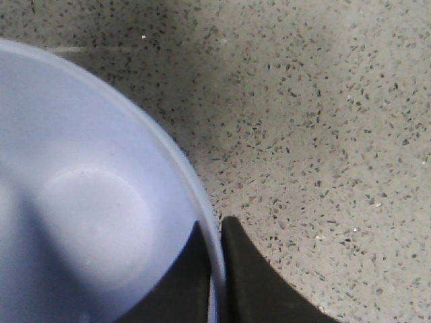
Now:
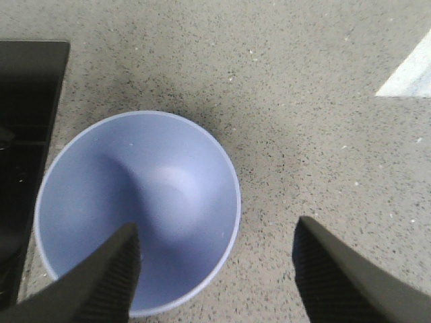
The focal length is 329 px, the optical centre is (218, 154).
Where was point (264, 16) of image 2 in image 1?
out of view
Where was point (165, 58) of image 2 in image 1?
out of view
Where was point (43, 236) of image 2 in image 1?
out of view
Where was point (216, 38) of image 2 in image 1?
out of view
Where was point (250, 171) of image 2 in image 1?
[257, 126]
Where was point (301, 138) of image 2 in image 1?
[356, 57]
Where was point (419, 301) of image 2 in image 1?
on the gripper
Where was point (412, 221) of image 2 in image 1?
out of view
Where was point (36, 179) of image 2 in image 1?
out of view
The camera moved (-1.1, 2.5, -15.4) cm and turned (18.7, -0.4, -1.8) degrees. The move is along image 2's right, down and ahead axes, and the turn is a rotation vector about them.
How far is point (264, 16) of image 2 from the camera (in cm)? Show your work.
In image 1: out of view, so can't triangulate
Depth ≈ 38.1 cm
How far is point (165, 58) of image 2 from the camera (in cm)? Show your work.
In image 1: out of view, so can't triangulate
Depth ≈ 36.6 cm
